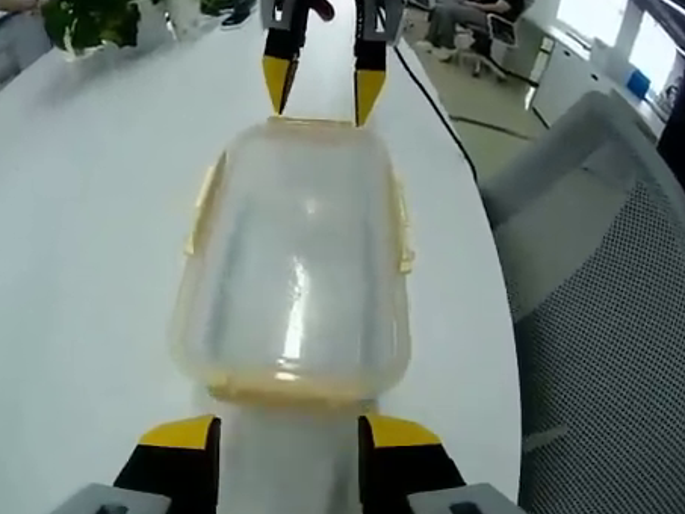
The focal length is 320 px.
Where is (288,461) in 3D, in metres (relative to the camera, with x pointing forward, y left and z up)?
(0.161, 0.029, -0.122)

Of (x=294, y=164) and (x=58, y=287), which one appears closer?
(x=58, y=287)

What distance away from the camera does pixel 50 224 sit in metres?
0.222

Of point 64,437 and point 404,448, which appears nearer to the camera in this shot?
point 404,448

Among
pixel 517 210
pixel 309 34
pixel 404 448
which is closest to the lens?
pixel 404 448

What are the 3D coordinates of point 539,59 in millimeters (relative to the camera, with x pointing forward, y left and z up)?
(2301, -2045, 1960)

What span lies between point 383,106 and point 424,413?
0.354 metres

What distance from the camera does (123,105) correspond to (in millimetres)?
344

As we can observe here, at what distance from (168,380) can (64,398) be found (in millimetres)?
92

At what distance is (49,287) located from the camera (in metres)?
0.188

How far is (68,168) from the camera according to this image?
26.7cm

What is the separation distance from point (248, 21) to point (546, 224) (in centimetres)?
72.0

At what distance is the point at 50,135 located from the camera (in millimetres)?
302

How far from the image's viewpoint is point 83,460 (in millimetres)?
128

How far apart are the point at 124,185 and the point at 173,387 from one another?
0.689 feet

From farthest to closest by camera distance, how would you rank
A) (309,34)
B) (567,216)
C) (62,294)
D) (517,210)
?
(309,34)
(517,210)
(567,216)
(62,294)

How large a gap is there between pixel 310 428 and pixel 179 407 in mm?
84

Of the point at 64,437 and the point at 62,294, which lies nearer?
the point at 64,437

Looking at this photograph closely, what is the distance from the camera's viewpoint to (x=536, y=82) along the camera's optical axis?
2474 millimetres

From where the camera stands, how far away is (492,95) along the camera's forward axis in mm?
2311

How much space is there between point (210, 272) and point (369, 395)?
0.141 m

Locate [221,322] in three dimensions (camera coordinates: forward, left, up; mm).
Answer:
(202, 81, -44)

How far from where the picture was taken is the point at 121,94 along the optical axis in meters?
0.362
